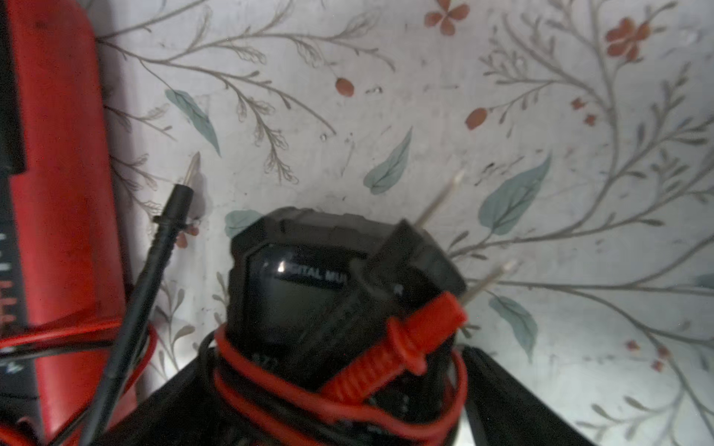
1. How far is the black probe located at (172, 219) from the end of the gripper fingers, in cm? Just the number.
8.8
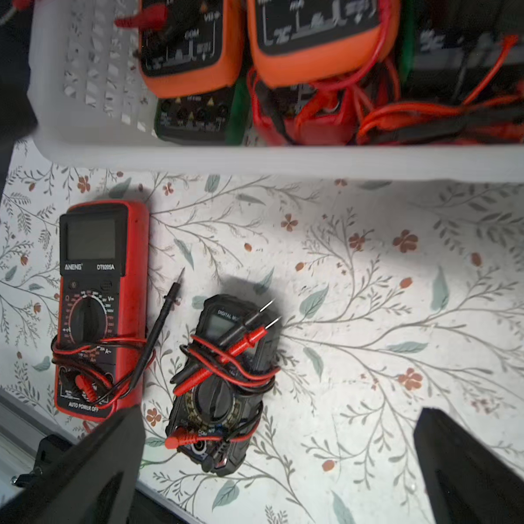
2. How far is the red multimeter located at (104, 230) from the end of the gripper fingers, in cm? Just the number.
25.3
